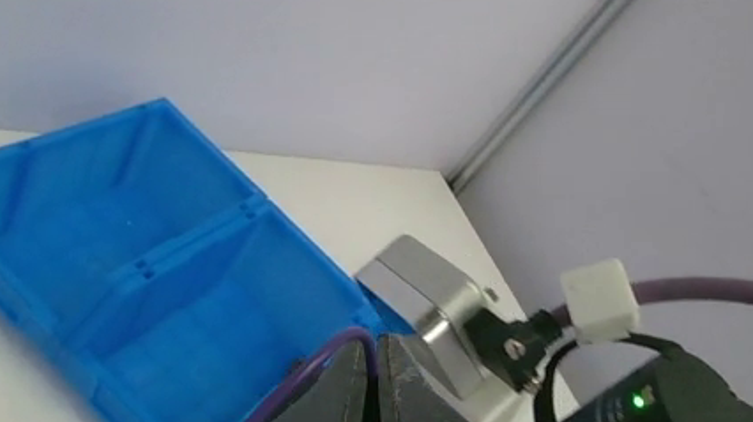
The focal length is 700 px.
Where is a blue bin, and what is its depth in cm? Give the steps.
Location: (115, 237)
Endpoints: (57, 365), (248, 178)
Size in pixels = √((248 − 57)² + (365 − 178)²) = 267 px
Physical size ≈ 24.9 cm
Depth = focal length × physical size ÷ size in pixels = 700 × 24.9 ÷ 267 = 65.3 cm
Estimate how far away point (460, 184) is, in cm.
114.5
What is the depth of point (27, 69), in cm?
66.1
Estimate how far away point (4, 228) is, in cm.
62.0
